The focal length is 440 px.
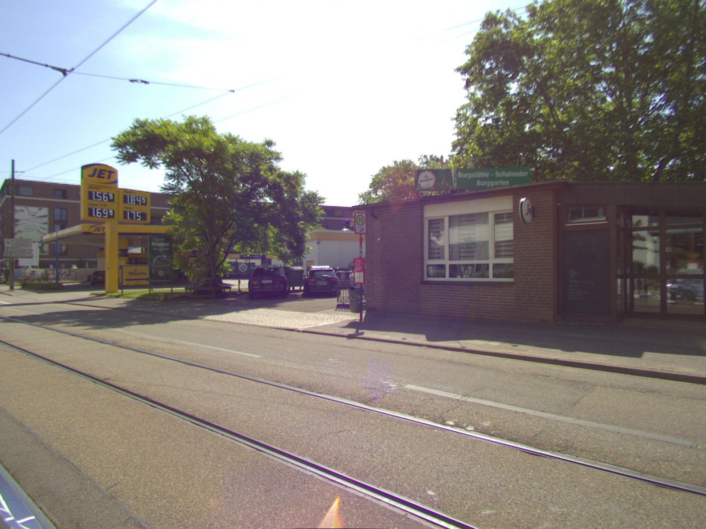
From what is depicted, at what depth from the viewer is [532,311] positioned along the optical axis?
36.6 ft

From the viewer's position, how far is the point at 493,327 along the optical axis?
1092cm

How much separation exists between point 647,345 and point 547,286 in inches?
111

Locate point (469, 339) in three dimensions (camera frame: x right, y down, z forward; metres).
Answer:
(2.47, 1.54, 9.45)

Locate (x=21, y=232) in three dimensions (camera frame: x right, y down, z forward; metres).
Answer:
(-58.00, -5.55, 75.20)

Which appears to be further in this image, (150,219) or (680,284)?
(150,219)

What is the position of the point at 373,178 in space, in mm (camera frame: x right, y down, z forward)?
(3355, -14147, 74672)

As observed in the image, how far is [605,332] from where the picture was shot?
9.58 metres

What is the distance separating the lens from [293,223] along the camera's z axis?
23372 mm

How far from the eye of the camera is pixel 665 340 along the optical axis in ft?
28.3

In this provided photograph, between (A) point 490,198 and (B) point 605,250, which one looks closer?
(B) point 605,250

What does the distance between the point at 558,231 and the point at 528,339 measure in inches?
130

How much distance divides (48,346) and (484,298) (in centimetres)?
1029

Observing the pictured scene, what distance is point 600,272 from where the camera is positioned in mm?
10518

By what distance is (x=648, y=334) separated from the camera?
916 cm

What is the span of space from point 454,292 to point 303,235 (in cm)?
1461

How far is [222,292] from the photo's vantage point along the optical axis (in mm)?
23097

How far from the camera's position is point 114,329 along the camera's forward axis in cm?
1174

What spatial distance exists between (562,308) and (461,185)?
428 cm

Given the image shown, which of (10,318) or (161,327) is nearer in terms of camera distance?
(161,327)

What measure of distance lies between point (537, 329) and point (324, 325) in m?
5.42

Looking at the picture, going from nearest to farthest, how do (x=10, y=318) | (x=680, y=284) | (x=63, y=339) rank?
(x=63, y=339)
(x=680, y=284)
(x=10, y=318)

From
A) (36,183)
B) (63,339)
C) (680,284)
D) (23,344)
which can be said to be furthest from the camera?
(36,183)
